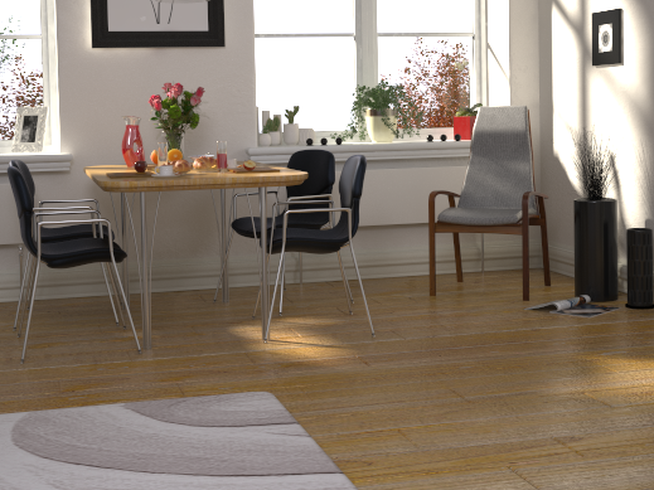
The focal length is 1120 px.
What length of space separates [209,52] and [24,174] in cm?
134

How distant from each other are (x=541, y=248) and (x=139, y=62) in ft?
8.84

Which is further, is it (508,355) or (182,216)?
(182,216)

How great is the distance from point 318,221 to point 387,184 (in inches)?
33.2

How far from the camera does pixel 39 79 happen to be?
647 centimetres

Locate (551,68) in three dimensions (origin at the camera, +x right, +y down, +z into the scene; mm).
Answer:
(1356, -1067, 6695)

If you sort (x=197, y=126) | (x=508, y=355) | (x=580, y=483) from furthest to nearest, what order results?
(x=197, y=126) > (x=508, y=355) > (x=580, y=483)

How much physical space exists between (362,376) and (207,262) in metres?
2.29

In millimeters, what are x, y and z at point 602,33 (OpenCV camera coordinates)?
(1508, -1157, 6040)

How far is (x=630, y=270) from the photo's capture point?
556cm

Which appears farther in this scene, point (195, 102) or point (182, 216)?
point (182, 216)

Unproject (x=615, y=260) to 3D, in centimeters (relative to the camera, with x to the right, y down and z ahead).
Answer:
(149, 8, 578)

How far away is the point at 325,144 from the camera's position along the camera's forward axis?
6547mm

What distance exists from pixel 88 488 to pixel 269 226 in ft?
9.31

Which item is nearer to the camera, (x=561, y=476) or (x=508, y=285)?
(x=561, y=476)

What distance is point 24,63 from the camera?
6.44 metres

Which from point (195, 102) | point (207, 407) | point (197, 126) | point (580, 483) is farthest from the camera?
point (197, 126)

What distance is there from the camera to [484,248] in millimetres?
6862

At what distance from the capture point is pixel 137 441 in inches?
138

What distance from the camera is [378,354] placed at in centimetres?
468

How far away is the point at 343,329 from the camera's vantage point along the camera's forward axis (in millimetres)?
5215

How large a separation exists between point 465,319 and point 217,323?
47.0 inches

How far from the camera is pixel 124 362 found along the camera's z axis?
4.64 meters
